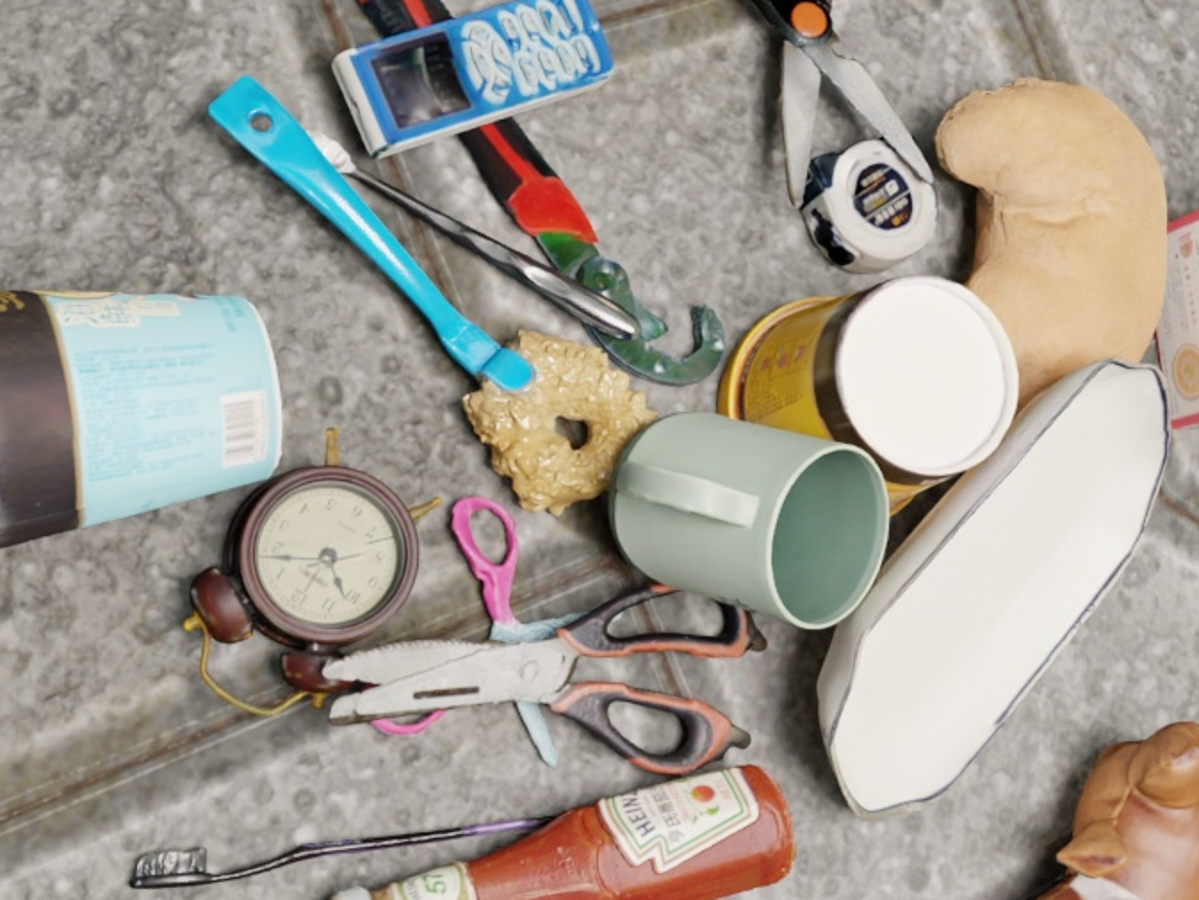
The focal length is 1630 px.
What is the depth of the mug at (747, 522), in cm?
72.3
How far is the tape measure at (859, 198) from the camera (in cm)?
83.8
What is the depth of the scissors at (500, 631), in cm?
75.4
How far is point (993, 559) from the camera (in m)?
0.784
